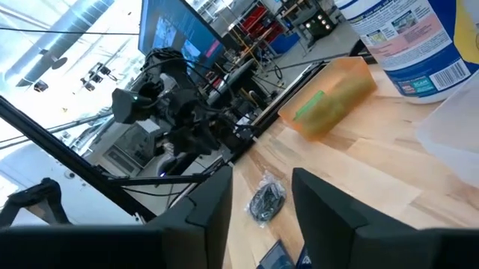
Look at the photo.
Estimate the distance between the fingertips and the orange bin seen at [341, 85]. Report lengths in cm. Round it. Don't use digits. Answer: Forty-one centimetres.
